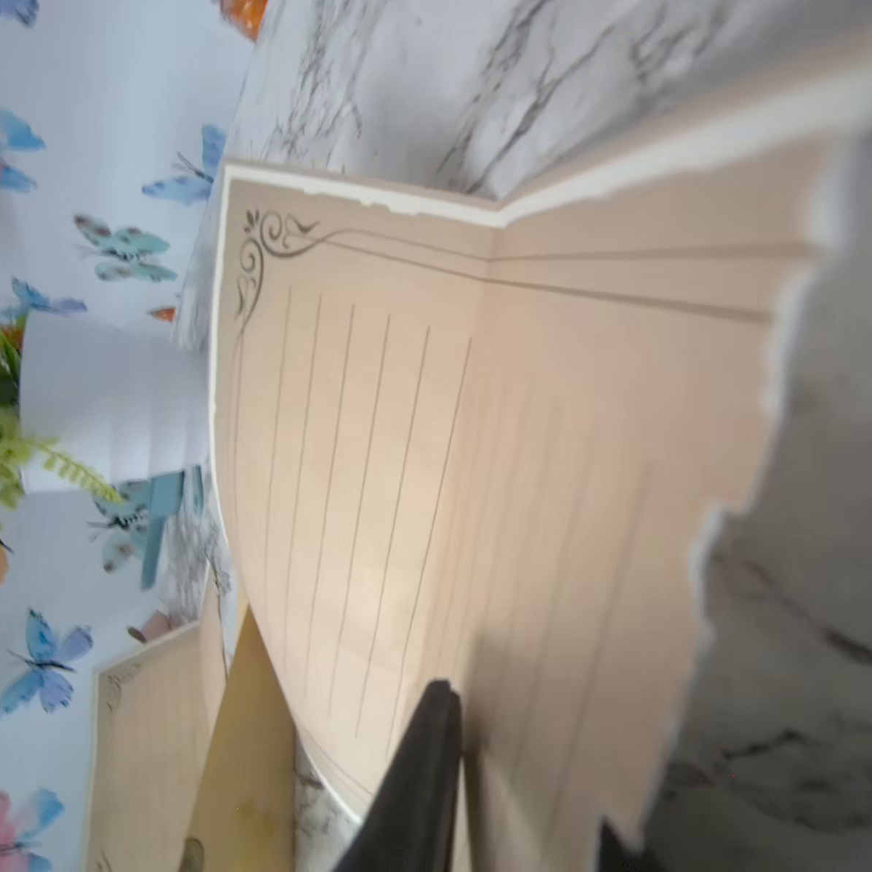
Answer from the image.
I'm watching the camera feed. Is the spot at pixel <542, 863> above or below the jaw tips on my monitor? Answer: below
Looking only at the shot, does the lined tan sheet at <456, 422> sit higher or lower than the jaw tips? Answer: higher
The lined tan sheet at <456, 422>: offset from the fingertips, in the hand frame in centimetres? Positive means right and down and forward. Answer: (-0.7, -3.8, +4.2)
